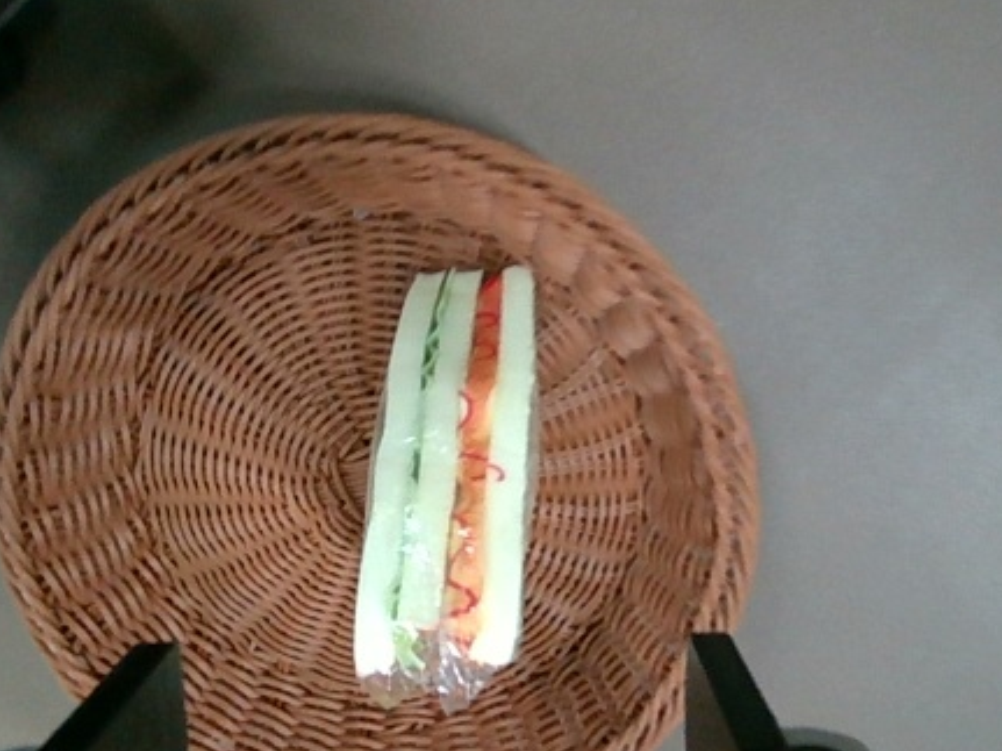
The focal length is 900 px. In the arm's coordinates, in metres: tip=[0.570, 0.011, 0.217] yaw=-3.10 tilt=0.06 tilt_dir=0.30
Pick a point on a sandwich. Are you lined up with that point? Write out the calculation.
Sandwich: at (447, 487)
Going straight down, the gripper lands at: (543, 431)
Error right in the picture ≈ -0.029 m
Error up in the picture ≈ -0.011 m
Picture right, in the arm's axes = (cos(yaw), sin(yaw)) = (cos(-3.10), sin(-3.10)) = (-0.999, -0.042)
Picture up, in the arm's axes = (-sin(yaw), cos(yaw)) = (0.042, -0.999)
Move = error right × picture right + error up × picture up = -0.029 × (-0.999, -0.042) + (-0.011) × (0.042, -0.999) = (0.029, 0.012) m
New position = tip + move = (0.570, 0.011) + (0.029, 0.012) = (0.599, 0.023) m
Distance to move = √(0.029² + 0.012²) = 0.031 m
Lined up (within 0.02 m)? 0.031 ≥ 0.02, so no
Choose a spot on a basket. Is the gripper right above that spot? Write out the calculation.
Basket: at (156, 487)
Going straight down, the gripper lands at: (543, 431)
Error right in the picture ≈ -0.170 m
Error up in the picture ≈ -0.040 m
Picture right, in the arm's axes = (cos(yaw), sin(yaw)) = (cos(-3.10), sin(-3.10)) = (-0.999, -0.042)
Picture up, in the arm's axes = (-sin(yaw), cos(yaw)) = (0.042, -0.999)
Move = error right × picture right + error up × picture up = -0.170 × (-0.999, -0.042) + (-0.040) × (0.042, -0.999) = (0.168, 0.047) m
New position = tip + move = (0.570, 0.011) + (0.168, 0.047) = (0.738, 0.058) m
Distance to move = √(0.168² + 0.047²) = 0.174 m
Lined up (within 0.02 m)? 0.174 ≥ 0.02, so no
